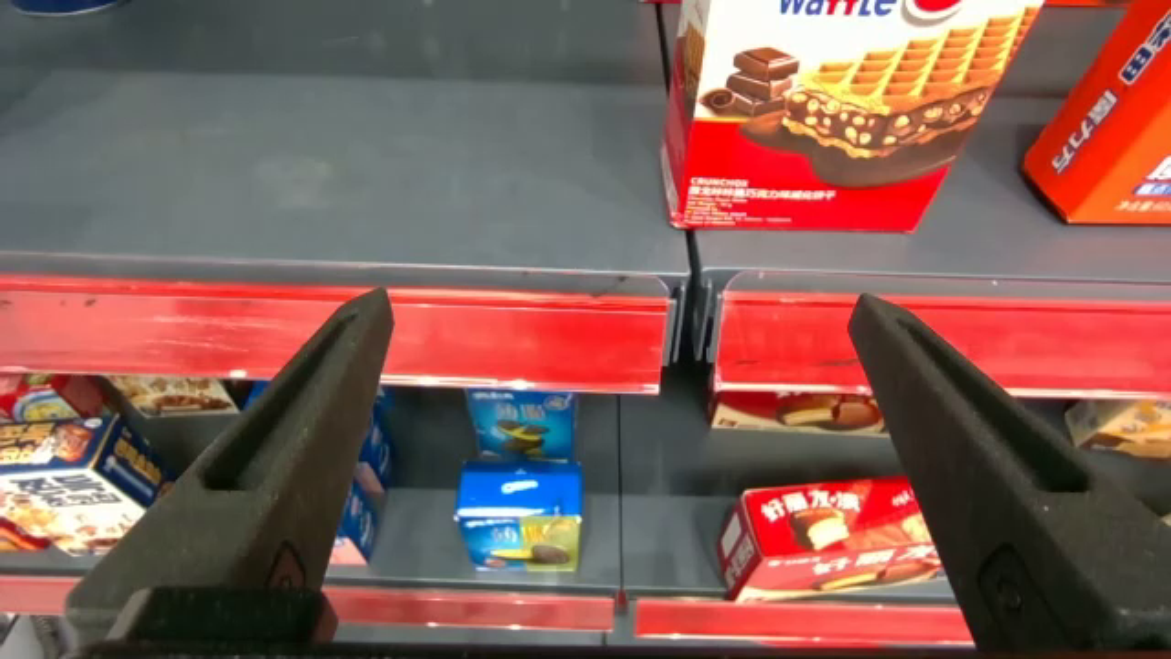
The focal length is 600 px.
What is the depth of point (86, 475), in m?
0.442
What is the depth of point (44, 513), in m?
0.480
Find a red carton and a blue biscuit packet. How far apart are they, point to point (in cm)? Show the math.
Red carton: pixel (827, 537), depth ≈ 46.7 cm
Blue biscuit packet: pixel (518, 502), depth ≈ 46.4 cm
Offset across the image ≈ 24.5 cm
Depth offset = 46.7 - 46.4 = 0.3 cm
Total distance = sqrt(offset across the image^2 + depth offset^2) = sqrt(24.5^2 + 0.3^2) = 24.5 cm
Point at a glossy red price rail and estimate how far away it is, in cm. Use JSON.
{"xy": [575, 341], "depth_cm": 23.0}
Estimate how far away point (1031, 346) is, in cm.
22.7
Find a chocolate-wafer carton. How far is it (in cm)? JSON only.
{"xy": [831, 90], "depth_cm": 19.5}
